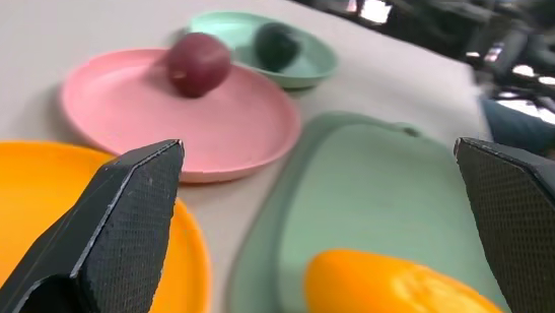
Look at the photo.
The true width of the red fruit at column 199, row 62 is 64 mm.
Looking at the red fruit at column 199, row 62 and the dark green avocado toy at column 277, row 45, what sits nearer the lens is the red fruit.
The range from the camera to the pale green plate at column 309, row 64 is 513 mm.
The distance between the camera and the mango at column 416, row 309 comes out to 170 mm.
